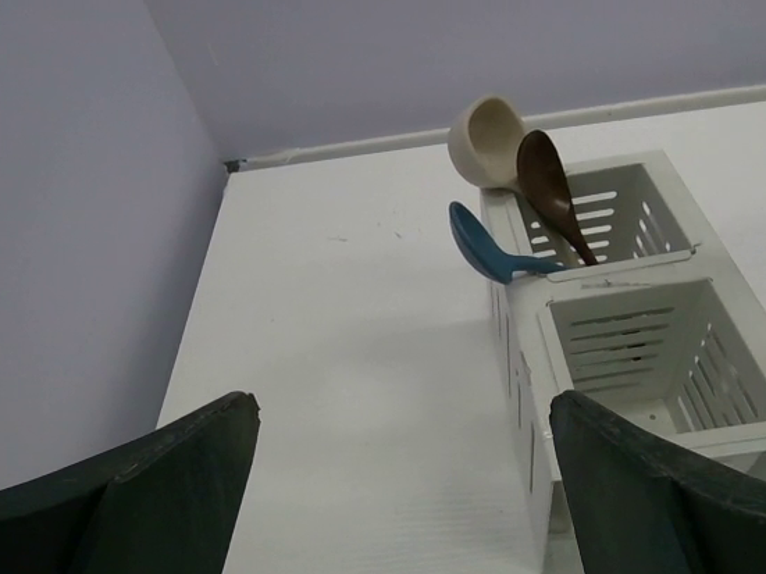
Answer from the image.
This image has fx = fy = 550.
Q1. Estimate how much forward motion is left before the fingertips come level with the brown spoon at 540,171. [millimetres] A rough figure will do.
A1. 170 mm.

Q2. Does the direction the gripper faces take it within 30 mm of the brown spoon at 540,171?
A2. No.

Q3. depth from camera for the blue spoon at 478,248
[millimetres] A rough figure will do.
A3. 220 mm.

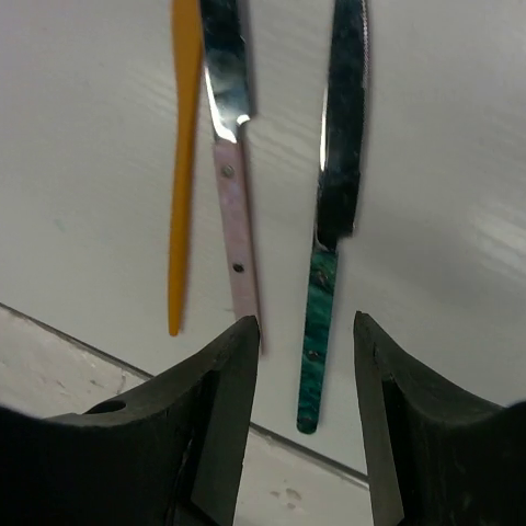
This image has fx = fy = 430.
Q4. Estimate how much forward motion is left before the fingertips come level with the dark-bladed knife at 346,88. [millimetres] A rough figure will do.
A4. 78 mm.

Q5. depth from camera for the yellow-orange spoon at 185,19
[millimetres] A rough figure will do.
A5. 167 mm.

